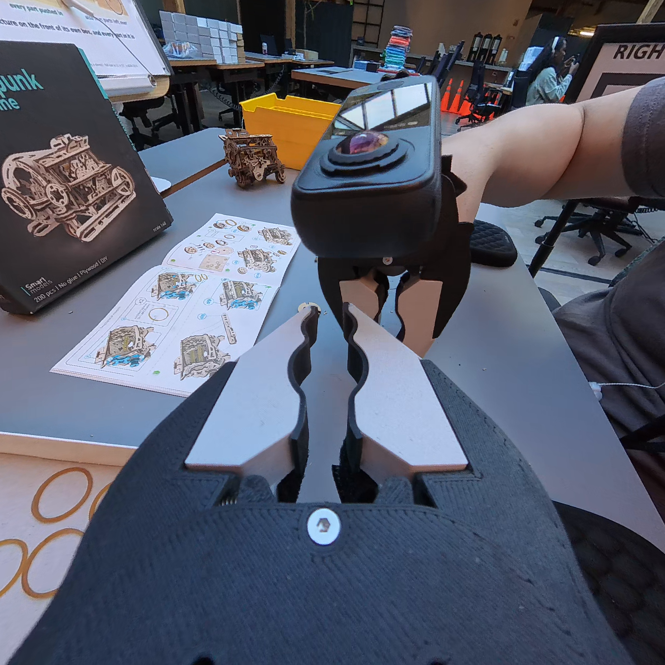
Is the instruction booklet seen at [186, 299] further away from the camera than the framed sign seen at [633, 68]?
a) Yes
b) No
b

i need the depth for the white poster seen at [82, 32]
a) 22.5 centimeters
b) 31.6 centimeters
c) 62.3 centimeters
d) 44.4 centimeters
b

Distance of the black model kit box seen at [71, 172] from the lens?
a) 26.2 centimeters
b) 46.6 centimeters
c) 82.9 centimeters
a

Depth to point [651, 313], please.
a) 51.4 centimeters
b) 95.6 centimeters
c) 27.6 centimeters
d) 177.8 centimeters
c

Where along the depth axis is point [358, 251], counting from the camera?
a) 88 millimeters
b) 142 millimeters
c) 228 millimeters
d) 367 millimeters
a

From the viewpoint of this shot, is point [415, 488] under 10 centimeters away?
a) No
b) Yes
b

